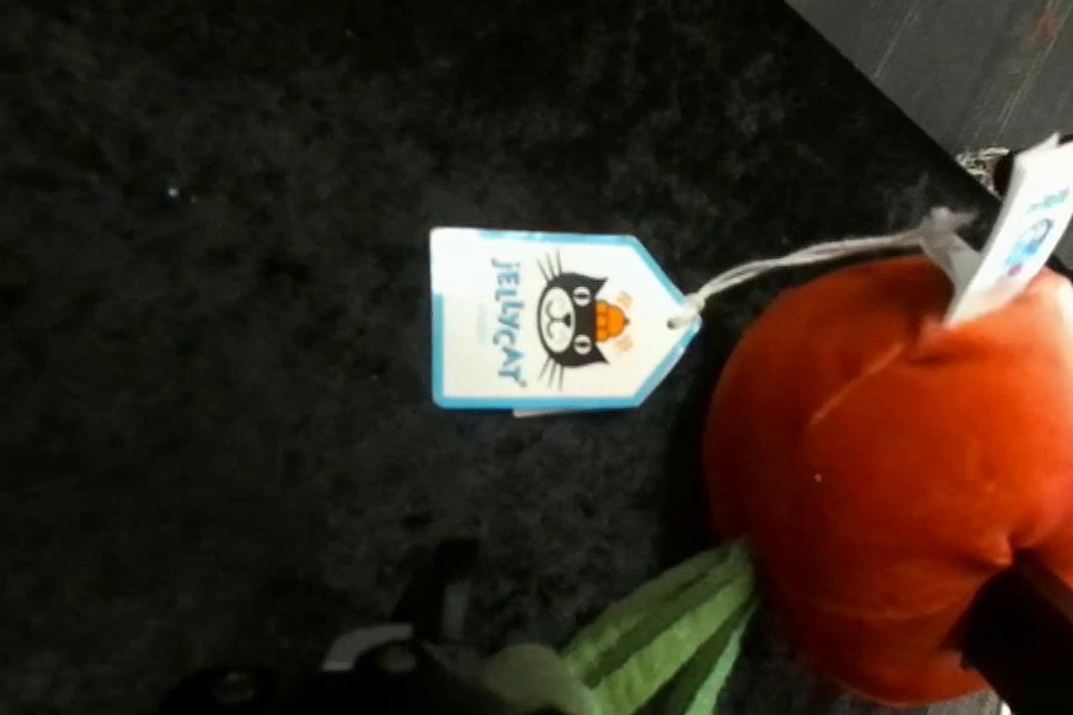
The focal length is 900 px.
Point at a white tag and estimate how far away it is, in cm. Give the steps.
Pixel: (540, 321)
Edge pixels: (557, 413), (565, 234)
Span in the image = sqrt((565 - 557)^2 + (413 - 234)^2) = 179 px
Real span ≈ 3.5 cm
Depth = focal length * real span / span in the image = 900 * 3.5 / 179 = 17.6 cm
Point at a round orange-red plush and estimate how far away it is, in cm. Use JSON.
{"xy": [909, 455], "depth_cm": 14.9}
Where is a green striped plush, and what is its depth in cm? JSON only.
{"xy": [670, 627], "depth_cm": 17.9}
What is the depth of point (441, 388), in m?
0.168
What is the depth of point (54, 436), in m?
0.143
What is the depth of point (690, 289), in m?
0.190
